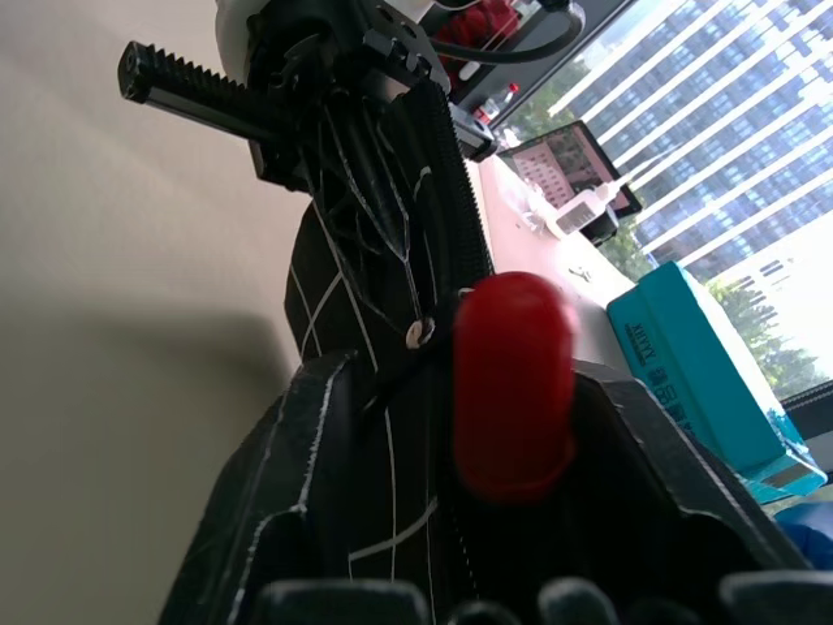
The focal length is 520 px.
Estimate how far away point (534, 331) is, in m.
0.068
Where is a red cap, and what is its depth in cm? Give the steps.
Pixel: (513, 324)
Edges: (513, 272), (513, 503)
Size in pixels = 503 - 272 = 231 px
Actual size ≈ 3.3 cm
Depth = focal length * actual size / size in pixels = 520 * 3.3 / 231 = 7.4 cm
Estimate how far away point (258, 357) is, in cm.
20.2
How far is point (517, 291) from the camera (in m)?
0.070
